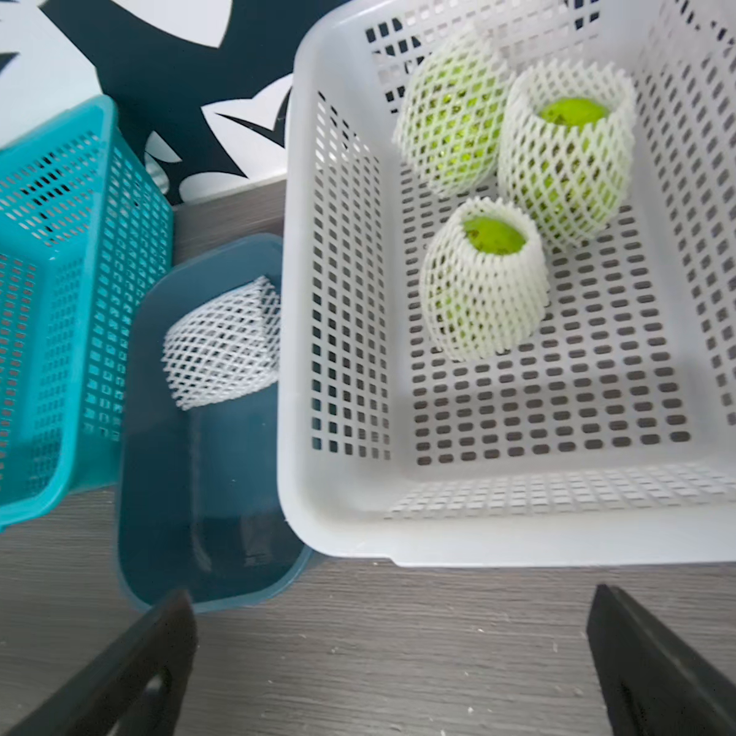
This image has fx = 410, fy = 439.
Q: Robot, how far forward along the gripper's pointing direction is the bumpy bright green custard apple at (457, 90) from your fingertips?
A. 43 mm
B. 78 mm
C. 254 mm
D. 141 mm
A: C
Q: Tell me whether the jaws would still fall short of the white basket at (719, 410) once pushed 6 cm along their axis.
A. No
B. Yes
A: B
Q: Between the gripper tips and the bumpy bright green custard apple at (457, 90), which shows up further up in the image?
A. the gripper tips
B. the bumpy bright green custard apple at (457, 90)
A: B
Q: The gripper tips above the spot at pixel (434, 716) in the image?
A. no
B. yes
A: B
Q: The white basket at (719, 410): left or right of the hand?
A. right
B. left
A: A
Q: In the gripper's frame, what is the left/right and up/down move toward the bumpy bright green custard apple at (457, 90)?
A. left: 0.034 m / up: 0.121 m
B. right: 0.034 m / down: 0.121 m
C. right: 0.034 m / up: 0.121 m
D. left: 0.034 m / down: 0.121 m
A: C
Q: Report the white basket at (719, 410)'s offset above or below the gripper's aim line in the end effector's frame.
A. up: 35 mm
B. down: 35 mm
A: B
